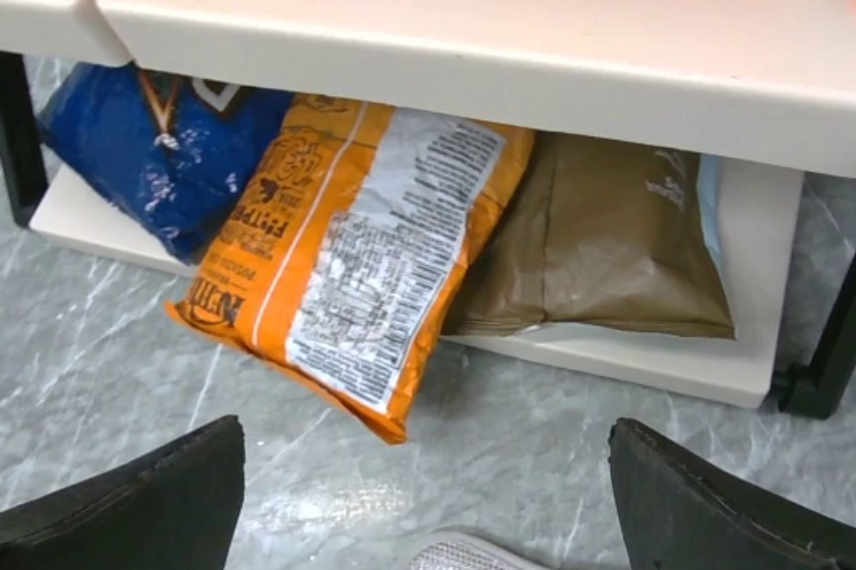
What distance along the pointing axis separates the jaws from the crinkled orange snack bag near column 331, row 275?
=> The crinkled orange snack bag near column 331, row 275 is 153 millimeters ahead.
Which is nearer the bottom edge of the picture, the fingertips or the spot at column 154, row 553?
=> The spot at column 154, row 553 is closer to the bottom edge than the fingertips.
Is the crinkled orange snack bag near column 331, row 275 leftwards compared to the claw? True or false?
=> True.
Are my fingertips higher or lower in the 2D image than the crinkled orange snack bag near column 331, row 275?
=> In the 2D image, the fingertips appear lower than the crinkled orange snack bag near column 331, row 275.
